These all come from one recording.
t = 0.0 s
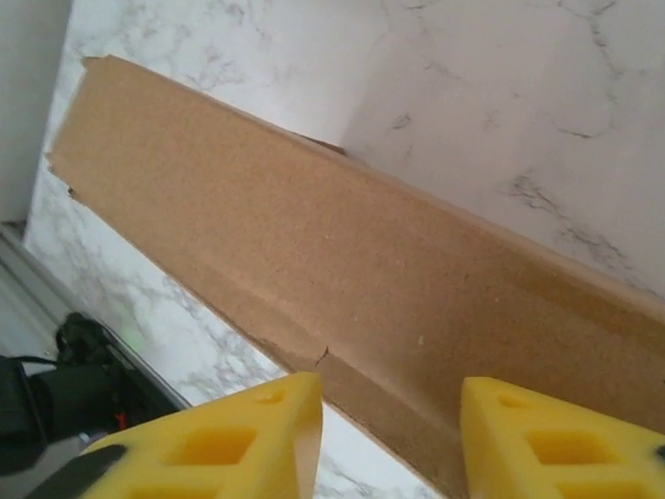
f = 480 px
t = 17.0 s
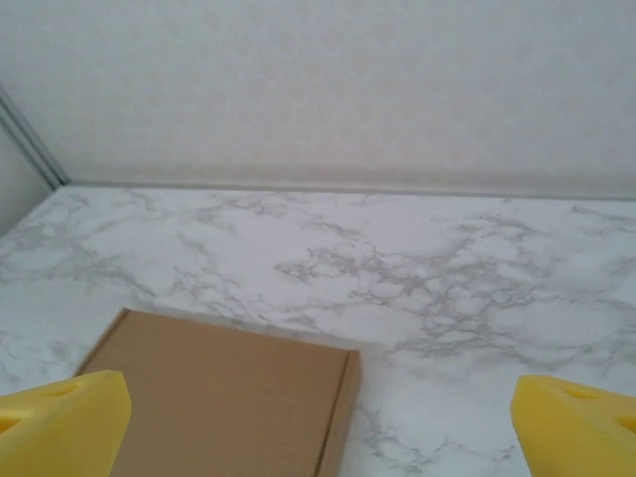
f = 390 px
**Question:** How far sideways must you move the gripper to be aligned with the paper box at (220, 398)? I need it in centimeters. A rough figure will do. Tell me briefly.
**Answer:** Around 9 centimeters left.

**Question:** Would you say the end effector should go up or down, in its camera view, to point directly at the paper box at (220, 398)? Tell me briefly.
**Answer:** Down.

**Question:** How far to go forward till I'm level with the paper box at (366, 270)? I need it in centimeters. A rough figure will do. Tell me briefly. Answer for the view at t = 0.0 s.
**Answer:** Looks like 3 centimeters.

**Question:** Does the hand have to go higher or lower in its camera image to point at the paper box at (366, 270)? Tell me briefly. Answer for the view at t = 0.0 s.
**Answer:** Up, as the camera sees it.

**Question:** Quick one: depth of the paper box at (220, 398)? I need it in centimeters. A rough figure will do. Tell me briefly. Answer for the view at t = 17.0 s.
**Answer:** It's roughly 36 centimeters from the lens.

